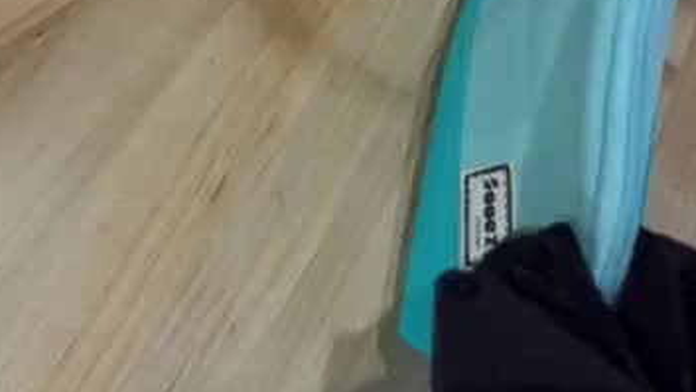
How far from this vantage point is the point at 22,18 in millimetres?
271

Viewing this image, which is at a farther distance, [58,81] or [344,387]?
[58,81]

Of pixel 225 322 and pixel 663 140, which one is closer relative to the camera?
pixel 225 322

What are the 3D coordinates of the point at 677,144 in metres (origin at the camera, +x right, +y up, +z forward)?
(0.144, 0.022, 0.301)

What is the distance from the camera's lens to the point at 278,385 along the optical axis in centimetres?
23.7

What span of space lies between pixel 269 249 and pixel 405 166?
6.1cm

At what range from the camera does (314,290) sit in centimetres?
25.1

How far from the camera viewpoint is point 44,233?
24.4 cm

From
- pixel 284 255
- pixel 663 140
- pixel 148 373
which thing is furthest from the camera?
pixel 663 140

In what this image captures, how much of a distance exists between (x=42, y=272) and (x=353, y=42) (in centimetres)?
14.2

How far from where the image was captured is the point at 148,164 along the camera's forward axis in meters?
0.258

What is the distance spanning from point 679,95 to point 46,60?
26.0 cm

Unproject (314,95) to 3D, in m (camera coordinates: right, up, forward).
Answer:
(-0.012, 0.039, 0.279)

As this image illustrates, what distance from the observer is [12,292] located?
9.28 inches

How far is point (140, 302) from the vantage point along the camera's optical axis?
240mm

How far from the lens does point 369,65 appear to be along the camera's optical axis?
0.947 feet

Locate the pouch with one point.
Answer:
[564, 64]
